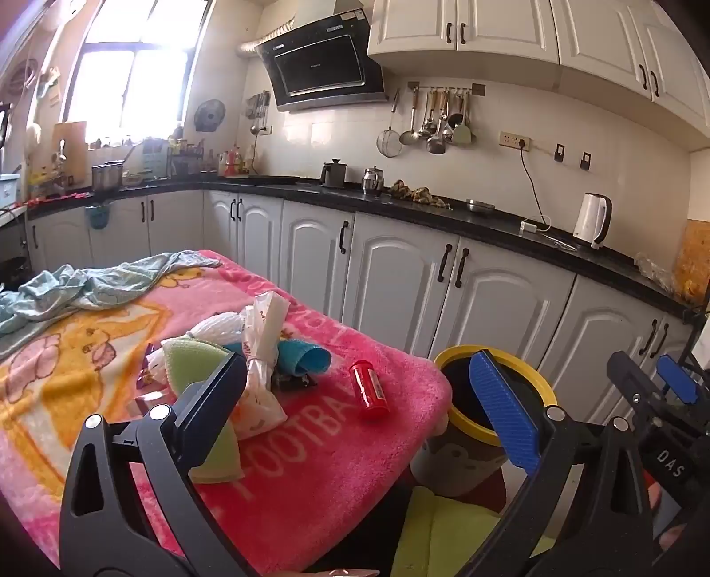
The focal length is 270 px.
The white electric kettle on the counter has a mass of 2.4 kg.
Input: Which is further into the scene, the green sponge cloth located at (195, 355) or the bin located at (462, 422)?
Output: the bin
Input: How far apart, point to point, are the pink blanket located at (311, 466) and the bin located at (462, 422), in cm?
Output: 24.0 centimeters
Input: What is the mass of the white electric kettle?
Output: The white electric kettle has a mass of 2.4 kg.
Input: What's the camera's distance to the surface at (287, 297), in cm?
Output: 55.7 centimeters
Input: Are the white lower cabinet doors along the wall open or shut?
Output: The lower cabinet doors are shut.
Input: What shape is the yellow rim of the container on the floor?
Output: The yellow rim is round.
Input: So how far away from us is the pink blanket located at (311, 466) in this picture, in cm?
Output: 22.6 centimeters
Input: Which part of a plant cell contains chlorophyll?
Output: The chloroplast
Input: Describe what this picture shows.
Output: A kitchen with white cabinets and a black countertop is seen behind a table covered by a pink blanket with assorted items on it, with dark gripper jaws in the foreground.
